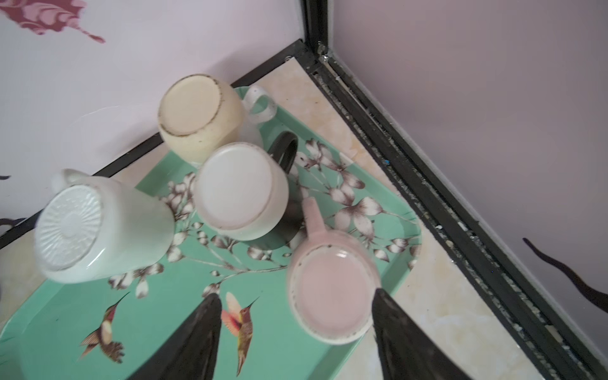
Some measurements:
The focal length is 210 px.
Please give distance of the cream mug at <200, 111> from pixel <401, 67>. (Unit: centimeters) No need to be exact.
23
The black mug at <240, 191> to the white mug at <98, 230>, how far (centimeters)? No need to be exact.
14
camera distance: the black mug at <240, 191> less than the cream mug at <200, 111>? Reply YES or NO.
YES.
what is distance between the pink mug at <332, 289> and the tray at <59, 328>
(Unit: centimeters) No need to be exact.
36
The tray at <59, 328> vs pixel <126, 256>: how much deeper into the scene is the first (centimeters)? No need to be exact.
6
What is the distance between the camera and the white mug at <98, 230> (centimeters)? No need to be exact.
19
